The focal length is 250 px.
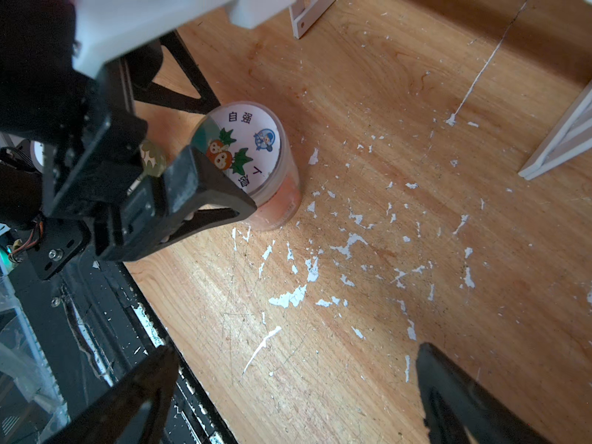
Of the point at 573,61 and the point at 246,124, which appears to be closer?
the point at 246,124

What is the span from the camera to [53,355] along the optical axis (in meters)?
0.27

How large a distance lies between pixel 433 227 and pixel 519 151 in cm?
10.5

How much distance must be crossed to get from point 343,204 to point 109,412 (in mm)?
218

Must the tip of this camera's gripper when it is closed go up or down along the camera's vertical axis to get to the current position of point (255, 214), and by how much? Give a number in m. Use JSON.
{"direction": "up", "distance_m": 0.054}

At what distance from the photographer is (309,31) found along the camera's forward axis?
0.31m

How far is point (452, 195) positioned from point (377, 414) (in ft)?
0.62

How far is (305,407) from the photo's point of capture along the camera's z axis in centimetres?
21.7

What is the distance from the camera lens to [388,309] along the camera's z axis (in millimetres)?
222

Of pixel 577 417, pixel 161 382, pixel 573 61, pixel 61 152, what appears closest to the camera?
pixel 161 382

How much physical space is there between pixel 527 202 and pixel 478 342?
0.12 meters

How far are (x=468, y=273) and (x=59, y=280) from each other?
1.430 feet

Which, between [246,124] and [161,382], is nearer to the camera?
[161,382]

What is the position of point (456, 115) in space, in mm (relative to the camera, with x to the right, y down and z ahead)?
(163, -101, 251)

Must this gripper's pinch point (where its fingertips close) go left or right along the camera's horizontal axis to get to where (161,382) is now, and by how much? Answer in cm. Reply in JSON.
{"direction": "left", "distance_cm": 4.7}

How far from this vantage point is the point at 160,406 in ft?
0.29

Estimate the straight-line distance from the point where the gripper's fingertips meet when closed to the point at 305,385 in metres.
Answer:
0.15

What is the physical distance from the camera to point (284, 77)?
0.30m

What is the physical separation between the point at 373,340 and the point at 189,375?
180 millimetres

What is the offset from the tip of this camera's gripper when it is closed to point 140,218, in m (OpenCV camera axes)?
(-0.078, -0.050, 0.027)

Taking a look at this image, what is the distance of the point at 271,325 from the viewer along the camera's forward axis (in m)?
0.24

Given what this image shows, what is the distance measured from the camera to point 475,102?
0.822ft

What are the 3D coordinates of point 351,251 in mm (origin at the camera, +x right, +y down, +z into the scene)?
(53, 26, 240)

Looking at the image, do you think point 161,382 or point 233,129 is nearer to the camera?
point 161,382

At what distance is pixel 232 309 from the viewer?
0.25m

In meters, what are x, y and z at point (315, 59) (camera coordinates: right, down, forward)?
(0.023, -0.185, 0.298)

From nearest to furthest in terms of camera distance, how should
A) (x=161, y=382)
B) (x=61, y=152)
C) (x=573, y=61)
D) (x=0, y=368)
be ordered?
(x=161, y=382) < (x=61, y=152) < (x=573, y=61) < (x=0, y=368)
